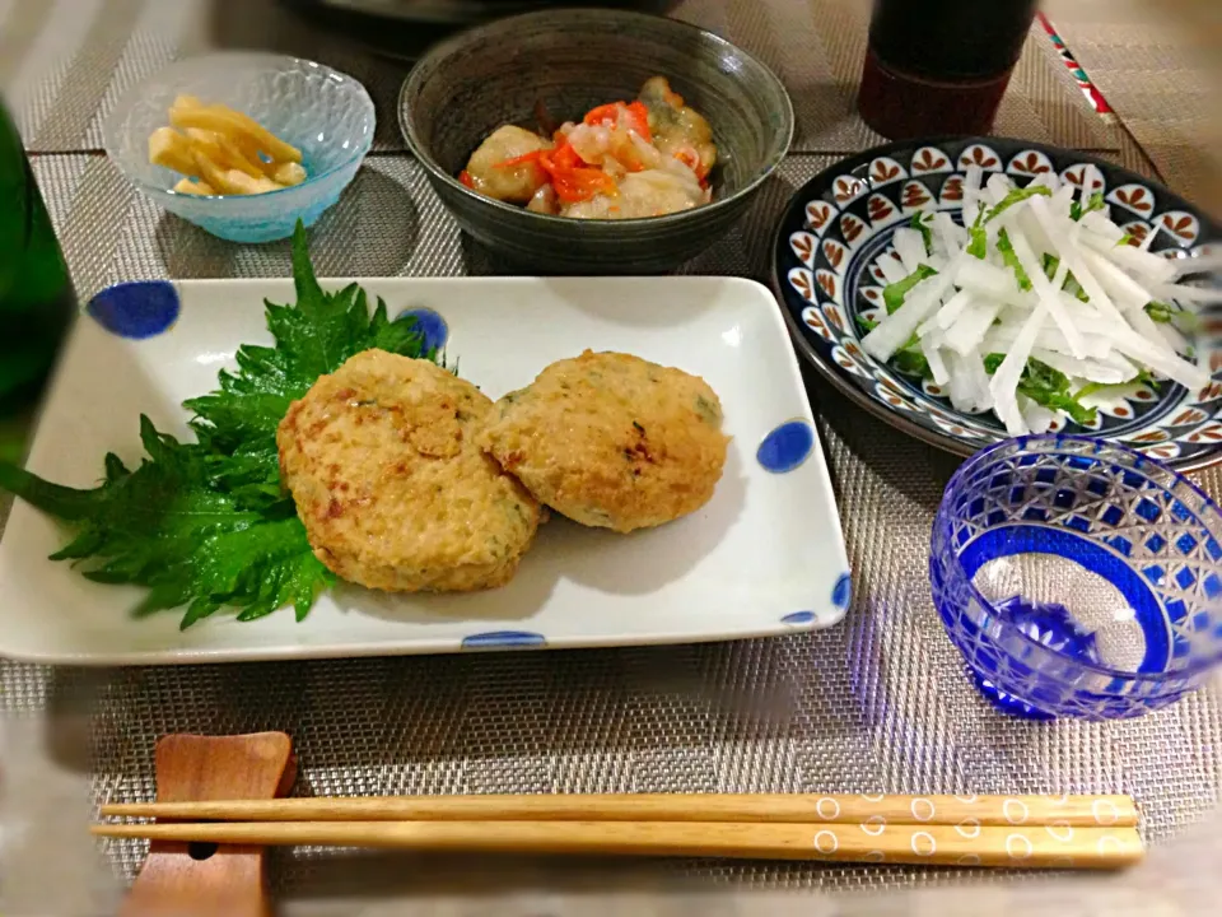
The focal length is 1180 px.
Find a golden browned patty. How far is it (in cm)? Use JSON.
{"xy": [404, 478], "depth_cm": 29.4}
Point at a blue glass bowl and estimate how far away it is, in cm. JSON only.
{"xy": [274, 106], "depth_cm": 41.9}
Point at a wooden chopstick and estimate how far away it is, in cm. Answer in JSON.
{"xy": [689, 837], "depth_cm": 26.3}
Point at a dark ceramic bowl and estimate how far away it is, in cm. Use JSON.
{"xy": [570, 89], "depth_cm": 41.5}
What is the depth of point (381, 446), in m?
0.298
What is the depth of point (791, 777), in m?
0.285
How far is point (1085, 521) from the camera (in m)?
0.310
